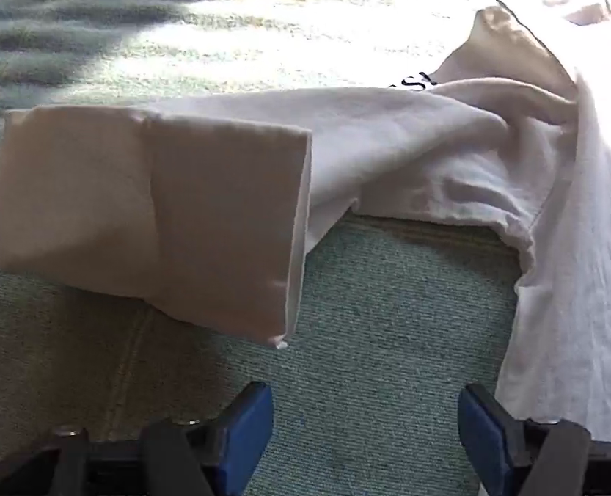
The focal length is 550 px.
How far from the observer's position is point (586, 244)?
22.9 centimetres

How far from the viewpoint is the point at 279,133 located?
7.14 inches

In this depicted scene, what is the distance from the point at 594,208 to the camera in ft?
0.781

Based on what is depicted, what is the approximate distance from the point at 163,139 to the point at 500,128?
6.26 inches

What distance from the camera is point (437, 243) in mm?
232

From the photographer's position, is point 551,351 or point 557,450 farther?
point 551,351

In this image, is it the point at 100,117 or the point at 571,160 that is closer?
the point at 100,117

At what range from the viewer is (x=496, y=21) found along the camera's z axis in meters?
0.266

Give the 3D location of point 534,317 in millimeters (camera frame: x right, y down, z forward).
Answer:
(95, 29, 215)

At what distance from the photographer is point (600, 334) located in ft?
0.688

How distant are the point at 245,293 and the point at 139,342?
0.171 feet

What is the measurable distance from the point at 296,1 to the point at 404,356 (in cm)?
22.0

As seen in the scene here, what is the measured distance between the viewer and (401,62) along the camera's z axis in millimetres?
283

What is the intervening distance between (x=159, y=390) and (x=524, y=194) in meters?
0.183

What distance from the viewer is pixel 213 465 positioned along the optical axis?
9.1cm

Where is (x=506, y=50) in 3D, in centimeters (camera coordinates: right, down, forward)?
(10.6, -10.8, 27.0)

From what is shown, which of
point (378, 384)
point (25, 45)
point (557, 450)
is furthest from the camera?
point (25, 45)

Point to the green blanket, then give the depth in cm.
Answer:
(6, 28), 31.0 cm
